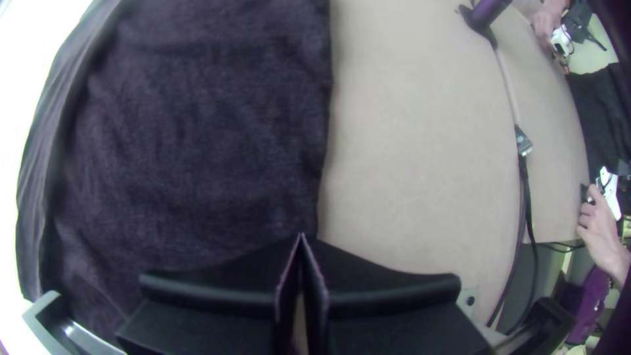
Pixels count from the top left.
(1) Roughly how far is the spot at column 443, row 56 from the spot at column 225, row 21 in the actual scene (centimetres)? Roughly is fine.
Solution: 19 cm
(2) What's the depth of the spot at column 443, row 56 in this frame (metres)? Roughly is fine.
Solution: 0.15 m
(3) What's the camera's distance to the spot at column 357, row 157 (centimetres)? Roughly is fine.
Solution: 13 cm
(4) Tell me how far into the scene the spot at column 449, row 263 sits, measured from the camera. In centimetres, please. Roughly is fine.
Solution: 12 cm
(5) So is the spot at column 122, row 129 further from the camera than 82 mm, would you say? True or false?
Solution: True
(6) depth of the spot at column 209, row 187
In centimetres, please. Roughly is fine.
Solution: 12 cm
